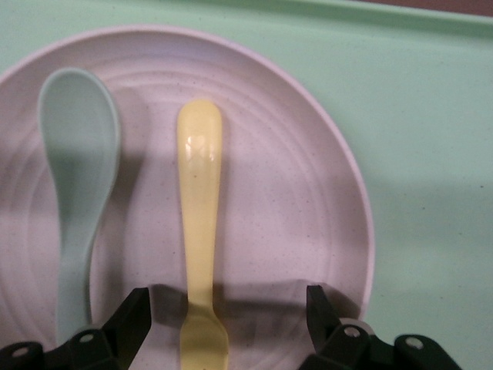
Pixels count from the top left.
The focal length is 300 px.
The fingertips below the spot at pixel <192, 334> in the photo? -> No
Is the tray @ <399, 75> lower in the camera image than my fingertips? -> No
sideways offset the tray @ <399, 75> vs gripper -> Right by 0.088 m
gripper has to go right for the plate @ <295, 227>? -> Yes
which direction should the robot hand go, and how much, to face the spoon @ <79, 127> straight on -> Left by 0.065 m, up by 0.089 m
